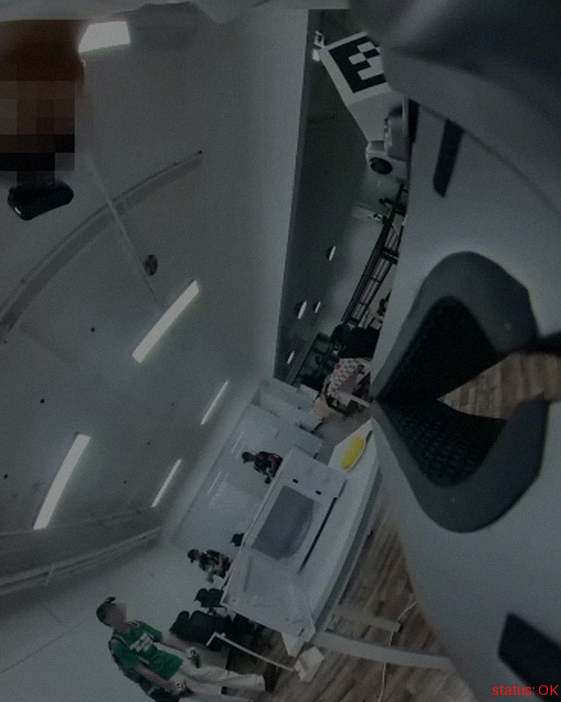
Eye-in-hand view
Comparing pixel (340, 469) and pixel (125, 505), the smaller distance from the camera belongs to pixel (340, 469).
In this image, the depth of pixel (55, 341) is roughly 6.4 ft.
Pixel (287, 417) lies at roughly 20.0 ft from the camera.
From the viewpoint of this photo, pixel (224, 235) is 11.7 ft away.
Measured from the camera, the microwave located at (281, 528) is 2.9 ft away.
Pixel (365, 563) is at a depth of 4.2 ft.
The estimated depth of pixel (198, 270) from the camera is 13.5 ft.
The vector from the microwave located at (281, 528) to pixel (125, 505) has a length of 18.4 ft.
